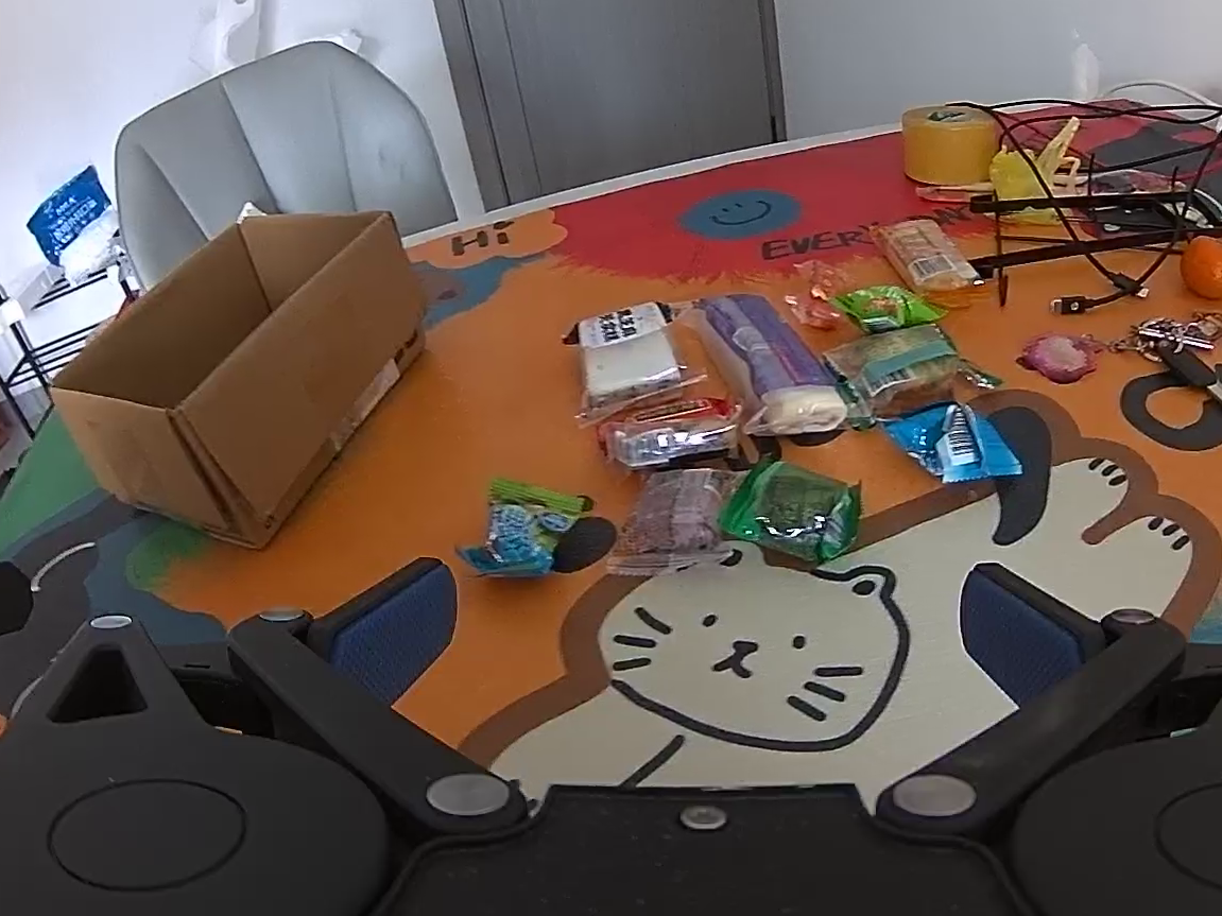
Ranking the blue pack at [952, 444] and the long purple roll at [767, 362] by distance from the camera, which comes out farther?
The long purple roll
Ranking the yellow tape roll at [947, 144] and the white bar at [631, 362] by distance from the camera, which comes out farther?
The yellow tape roll
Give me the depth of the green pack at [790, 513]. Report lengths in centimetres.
32 cm
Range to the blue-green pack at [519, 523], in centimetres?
34 cm
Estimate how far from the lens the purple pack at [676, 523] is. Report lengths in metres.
0.33 m
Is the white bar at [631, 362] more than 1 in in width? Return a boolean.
True
